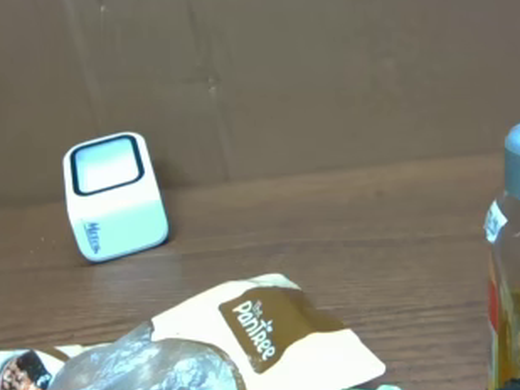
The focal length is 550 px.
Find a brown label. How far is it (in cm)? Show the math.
Pixel: (271, 316)
Edge pixels: (238, 341), (309, 302)
Apparent size = √((309 − 238)² + (341 − 302)²) = 81 px
Actual size ≈ 5.4 cm
Distance from the camera = focal length × actual size ÷ apparent size = 550 × 5.4 ÷ 81 = 36.7 cm
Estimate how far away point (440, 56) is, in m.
0.547
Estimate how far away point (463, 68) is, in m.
0.547
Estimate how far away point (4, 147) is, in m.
0.707
